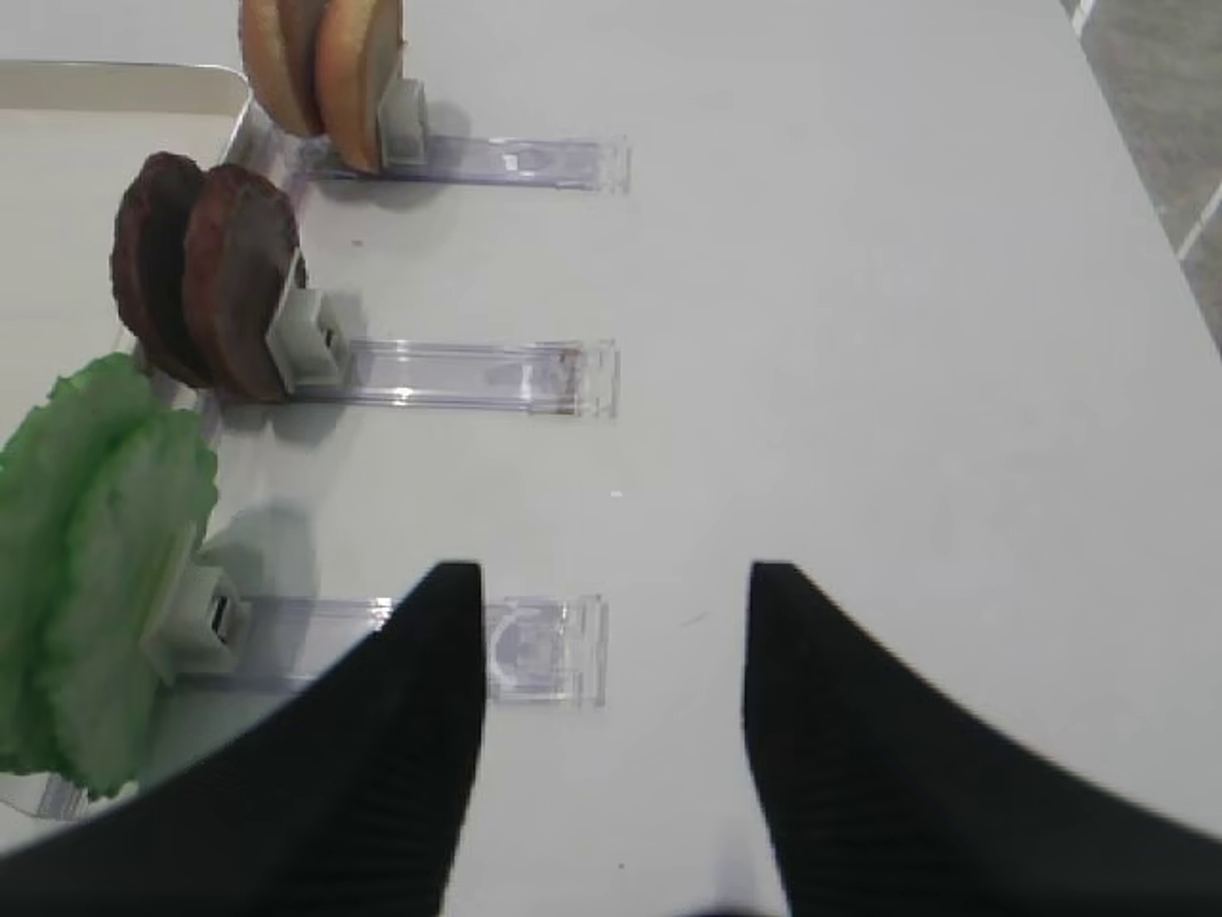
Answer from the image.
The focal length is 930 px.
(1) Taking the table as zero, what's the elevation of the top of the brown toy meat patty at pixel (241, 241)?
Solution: 9.4 cm
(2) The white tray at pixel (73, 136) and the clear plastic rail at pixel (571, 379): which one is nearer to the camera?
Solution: the clear plastic rail
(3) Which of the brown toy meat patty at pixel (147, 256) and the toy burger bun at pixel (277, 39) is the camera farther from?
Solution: the toy burger bun
